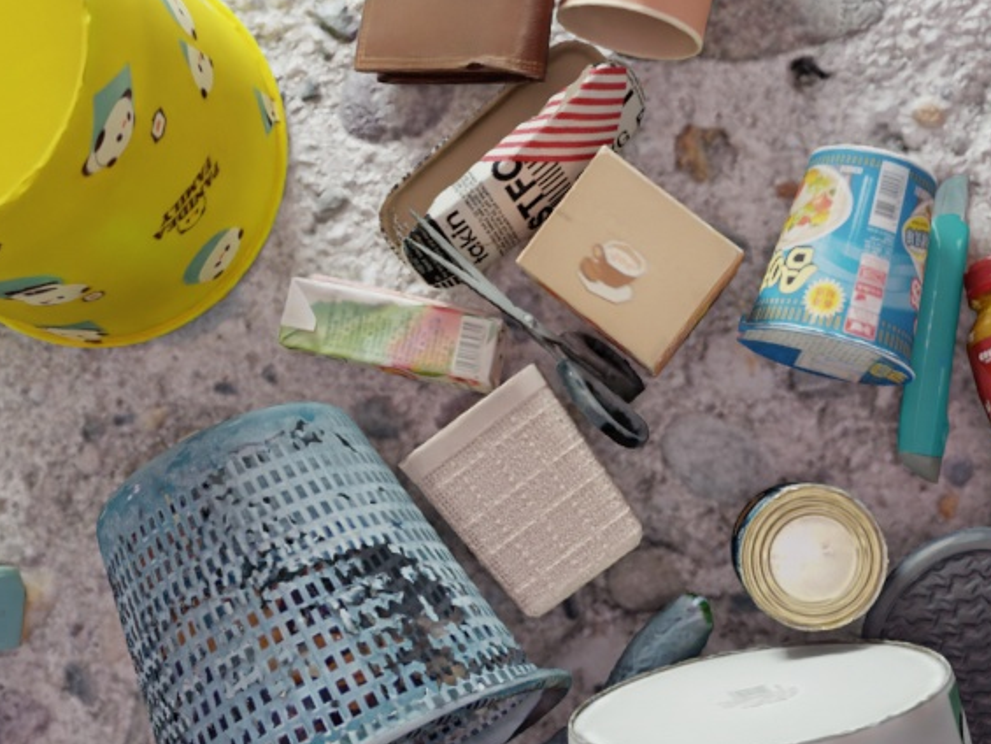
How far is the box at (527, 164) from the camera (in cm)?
89.9
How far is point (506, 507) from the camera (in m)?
0.837
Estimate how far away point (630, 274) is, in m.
0.833
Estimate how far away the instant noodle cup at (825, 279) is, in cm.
86.5
